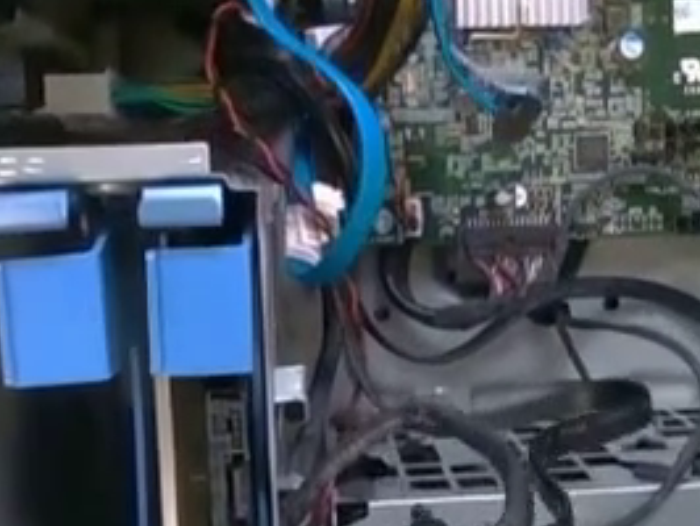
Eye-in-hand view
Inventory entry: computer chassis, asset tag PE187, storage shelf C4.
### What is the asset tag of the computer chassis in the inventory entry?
The asset tag is PE187.

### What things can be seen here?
There is a green circuit board, blue plastic parts in a bay, blue flat cables, black cables, thin colored wires and a grey metal case with a grid of openings.

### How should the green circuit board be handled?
Hold it by its edges with the power off, and ground yourself first to avoid static damage.

### Between the blue carriers at (125, 306) and pixel (114, 416), what's the distance?
From the blue carriers at (125, 306) to pixel (114, 416) it is 14.1cm.

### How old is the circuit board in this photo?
I can't tell the board's age from a photo.

